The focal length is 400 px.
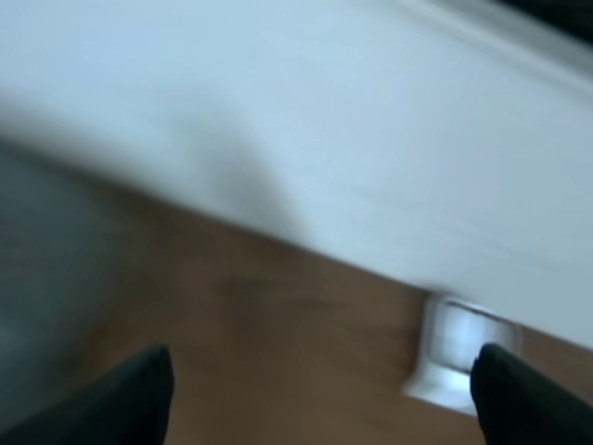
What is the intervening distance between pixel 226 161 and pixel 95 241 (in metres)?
0.20

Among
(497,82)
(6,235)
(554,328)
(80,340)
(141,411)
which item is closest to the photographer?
(141,411)

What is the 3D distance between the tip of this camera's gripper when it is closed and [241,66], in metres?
0.32

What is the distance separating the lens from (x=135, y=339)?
0.46 metres

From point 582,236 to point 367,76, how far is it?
0.33 metres

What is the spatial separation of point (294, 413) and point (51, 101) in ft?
1.45

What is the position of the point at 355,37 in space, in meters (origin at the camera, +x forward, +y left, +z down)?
(0.320, -0.048, -0.149)

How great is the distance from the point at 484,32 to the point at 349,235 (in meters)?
0.29

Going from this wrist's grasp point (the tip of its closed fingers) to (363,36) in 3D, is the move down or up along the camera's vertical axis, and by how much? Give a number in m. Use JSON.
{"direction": "up", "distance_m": 0.183}

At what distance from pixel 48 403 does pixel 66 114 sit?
0.30m

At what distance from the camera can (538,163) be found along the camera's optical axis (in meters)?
0.38

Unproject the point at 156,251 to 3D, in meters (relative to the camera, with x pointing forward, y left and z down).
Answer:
(0.523, 0.178, 0.037)

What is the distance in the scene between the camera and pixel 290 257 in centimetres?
57.9

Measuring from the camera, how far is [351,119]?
38.1cm

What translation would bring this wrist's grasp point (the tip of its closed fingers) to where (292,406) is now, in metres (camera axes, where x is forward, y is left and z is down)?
(0.372, 0.009, 0.180)

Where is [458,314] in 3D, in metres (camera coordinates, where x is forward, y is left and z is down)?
(0.505, -0.210, 0.119)

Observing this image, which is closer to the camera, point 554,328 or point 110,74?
point 110,74

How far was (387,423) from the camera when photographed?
488 mm

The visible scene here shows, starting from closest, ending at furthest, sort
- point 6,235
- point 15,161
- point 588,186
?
point 588,186 < point 6,235 < point 15,161

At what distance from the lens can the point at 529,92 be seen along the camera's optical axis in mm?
328

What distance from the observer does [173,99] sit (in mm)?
409

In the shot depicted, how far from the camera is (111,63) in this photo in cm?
39.4

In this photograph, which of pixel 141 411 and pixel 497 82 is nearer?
pixel 141 411

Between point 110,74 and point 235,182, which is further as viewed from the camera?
point 235,182

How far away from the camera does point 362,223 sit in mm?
497

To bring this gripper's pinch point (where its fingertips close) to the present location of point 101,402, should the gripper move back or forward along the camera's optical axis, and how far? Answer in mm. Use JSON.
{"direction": "back", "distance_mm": 23}

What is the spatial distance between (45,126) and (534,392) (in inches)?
21.75
